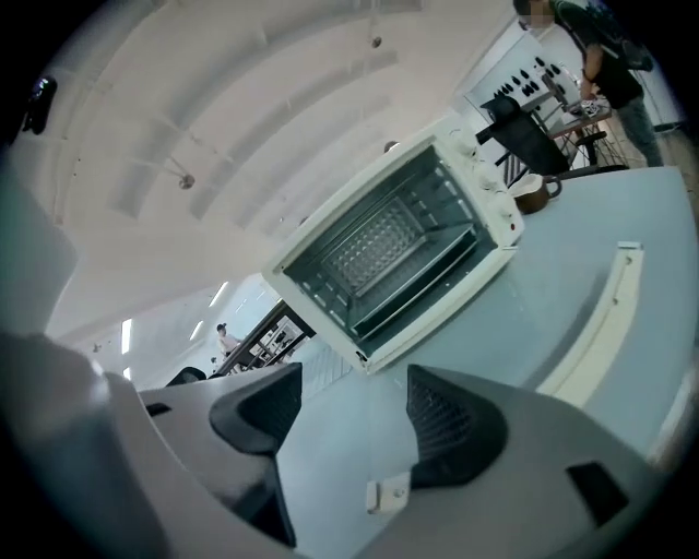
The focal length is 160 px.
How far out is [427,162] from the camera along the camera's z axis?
244 mm

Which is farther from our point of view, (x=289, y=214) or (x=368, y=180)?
(x=289, y=214)

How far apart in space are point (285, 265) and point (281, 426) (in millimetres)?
218

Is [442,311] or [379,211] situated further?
[379,211]

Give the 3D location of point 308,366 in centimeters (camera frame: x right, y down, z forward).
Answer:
(-16.0, 29.6, 55.7)

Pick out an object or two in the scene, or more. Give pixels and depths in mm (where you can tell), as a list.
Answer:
- flat tray-like shelf [421, 287]: 322 mm
- door handle [595, 326]

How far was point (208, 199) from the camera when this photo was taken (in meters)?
2.55

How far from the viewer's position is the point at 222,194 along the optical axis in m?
2.76

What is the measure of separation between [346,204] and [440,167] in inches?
7.24

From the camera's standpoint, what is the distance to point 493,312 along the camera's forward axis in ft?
0.66

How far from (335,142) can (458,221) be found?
5.09m

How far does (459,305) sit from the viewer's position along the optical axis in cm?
24.4

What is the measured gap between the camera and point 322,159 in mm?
3923

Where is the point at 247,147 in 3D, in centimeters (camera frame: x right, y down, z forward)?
(-202.3, -264.5, 232.0)

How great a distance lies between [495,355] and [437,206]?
321mm

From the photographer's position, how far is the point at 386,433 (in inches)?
6.81

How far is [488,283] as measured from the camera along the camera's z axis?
0.818 feet
